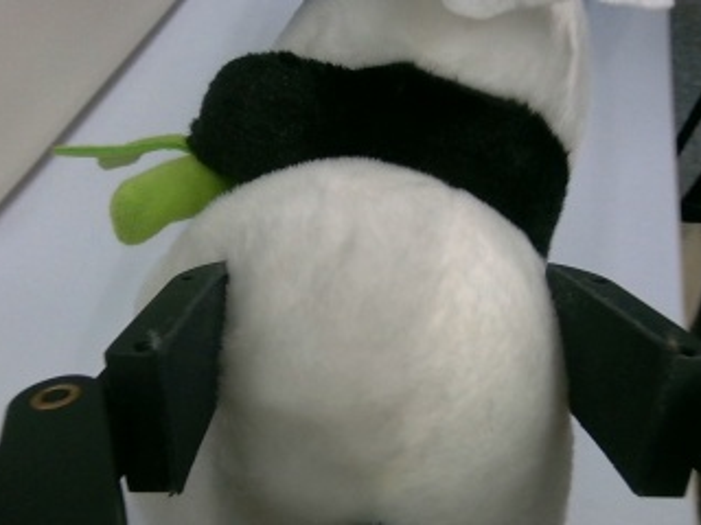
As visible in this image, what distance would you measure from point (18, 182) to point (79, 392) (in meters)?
0.24

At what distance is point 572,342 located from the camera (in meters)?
0.09

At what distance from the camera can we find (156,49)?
0.943 feet

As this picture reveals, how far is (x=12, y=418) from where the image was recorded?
0.188 feet

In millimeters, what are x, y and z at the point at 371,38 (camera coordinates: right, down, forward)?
(7, -71, 150)

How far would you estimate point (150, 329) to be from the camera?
0.231ft

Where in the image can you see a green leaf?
[152, 191]

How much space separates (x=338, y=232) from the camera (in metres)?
0.09

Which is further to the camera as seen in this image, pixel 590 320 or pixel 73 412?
pixel 590 320

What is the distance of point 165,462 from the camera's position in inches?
2.69

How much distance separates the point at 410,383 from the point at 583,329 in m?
0.03

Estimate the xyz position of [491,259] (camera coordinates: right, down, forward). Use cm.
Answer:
(2.6, -0.1, 8.8)

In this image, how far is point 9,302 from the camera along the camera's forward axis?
0.23 meters

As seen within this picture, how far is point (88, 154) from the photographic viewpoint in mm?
253

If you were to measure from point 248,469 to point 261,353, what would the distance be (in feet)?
0.07

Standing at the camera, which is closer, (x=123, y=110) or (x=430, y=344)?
(x=430, y=344)

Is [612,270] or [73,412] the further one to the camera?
[612,270]
